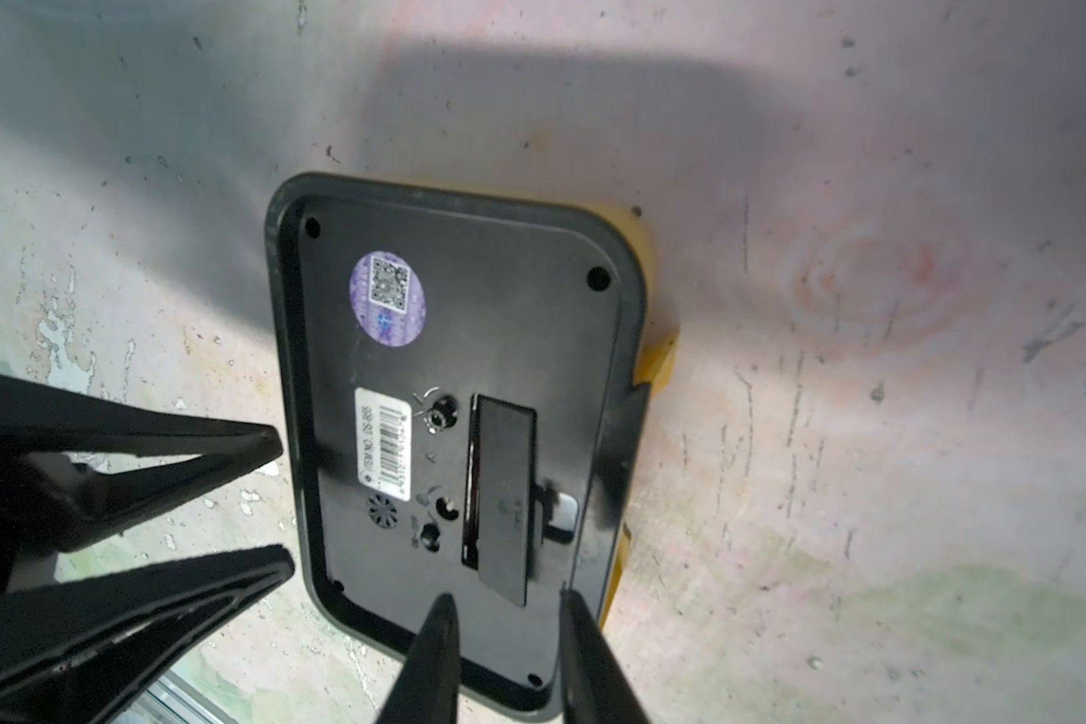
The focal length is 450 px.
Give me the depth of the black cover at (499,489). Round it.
About 0.13m from the camera.

